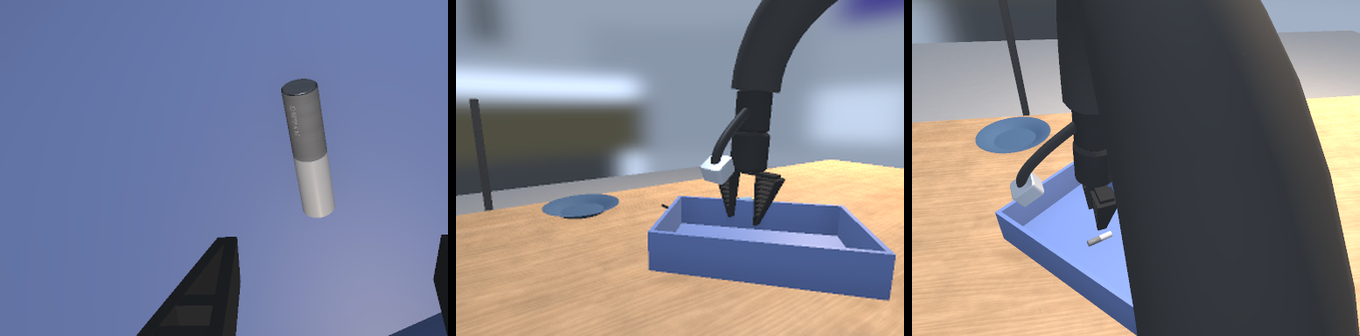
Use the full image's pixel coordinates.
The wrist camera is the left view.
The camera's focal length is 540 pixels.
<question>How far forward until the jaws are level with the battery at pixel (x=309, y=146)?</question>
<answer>1.7in</answer>
